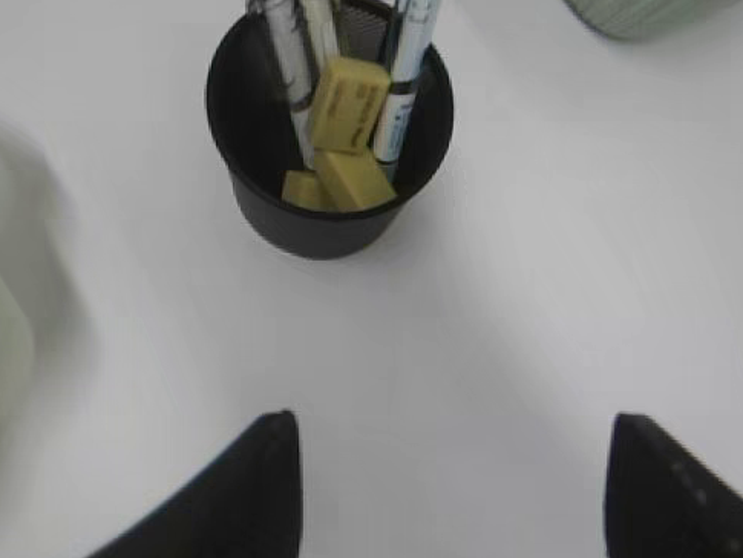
sideways + vertical offset from gripper axis to the pen holder @ <247, 109>
left 7.1 centimetres; up 3.1 centimetres
sideways + vertical offset from gripper axis to the small yellow eraser block @ <353, 86>
left 3.3 centimetres; up 4.0 centimetres
Along the gripper's axis, how far is the small yellow eraser block @ <353, 86> ahead of the jaws?
16.5 centimetres
